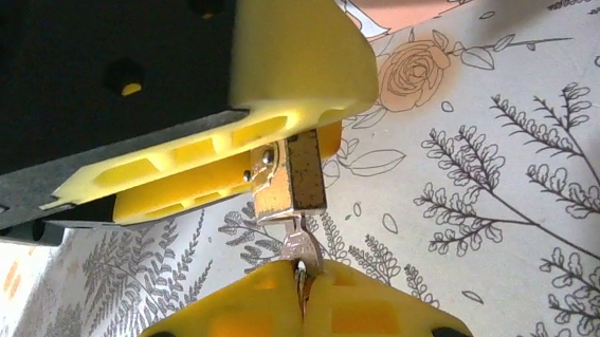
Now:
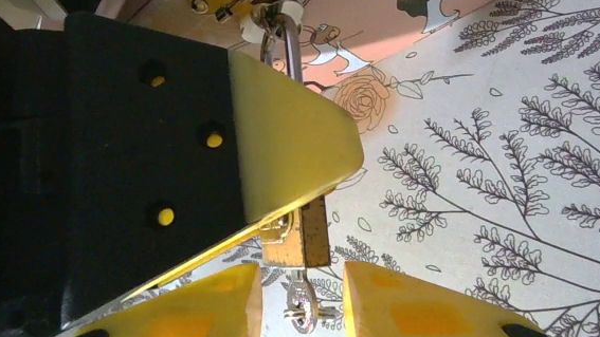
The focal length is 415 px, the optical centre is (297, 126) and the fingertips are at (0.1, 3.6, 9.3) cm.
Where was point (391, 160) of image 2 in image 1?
[438, 145]
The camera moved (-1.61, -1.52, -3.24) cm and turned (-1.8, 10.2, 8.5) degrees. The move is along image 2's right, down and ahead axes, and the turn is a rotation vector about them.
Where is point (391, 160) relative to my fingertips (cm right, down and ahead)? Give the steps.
Match in image 1: (438, 145)
Lens distortion: small
With the camera's turn undone = (438, 145) rotated by (1.8, -10.2, -8.5) degrees = (360, 117)
Disparity in y = 117 - 160 = -43 px
Pixels from centre = 117 - 126 = -9 px
Depth = (focal length · move down - pixels from centre · move ahead) / disparity = (415 · (-1.52) - (-9) · (-3.24)) / (-43) = (-630.8 - 29.16) / (-43) = -659.96 / (-43) = 15.3 cm
Right of the camera = (x - centre x) · depth / focal length = (391 - 297) · 15.3 / 415 = 3.5 cm
Down from the camera = (y - centre y) · depth / focal length = (160 - 126) · 15.3 / 415 = 1.3 cm
Offset = (right, down, depth) - fingertips = (3.5, 1.3, 15.3) - (0.1, 3.6, 9.3) = (3.4, -2.3, 6.0) cm
Between the fingers? no
